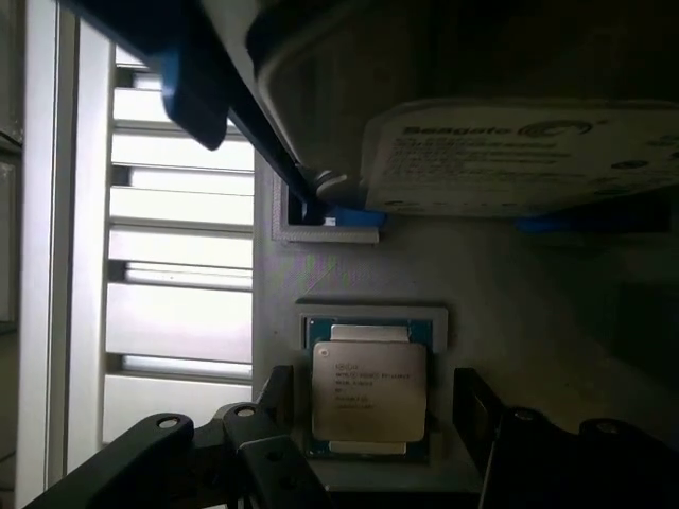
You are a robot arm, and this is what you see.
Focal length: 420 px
(1) In a photo editor, should I drag the cpu left or right to bring it horizontally closer to the grey fixture?
Solution: Right
(2) With the photo rotated by two full turns, is the cpu to the right or left of the hard drive?
Solution: Left
(3) Which side should I shove the hard drive from, right or left, so it slides out of the frame across the closer side edge?
Solution: Left
(4) Suppose the arm on whichever side of the frame is closer handles the grey fixture. Is that the right-side arm?
Solution: Yes
(5) If the two were slid sideways, each keeping its distance from the camera, until they overlapped in the picture, which of the grey fixture or the hard drive would be on top?
Solution: The hard drive
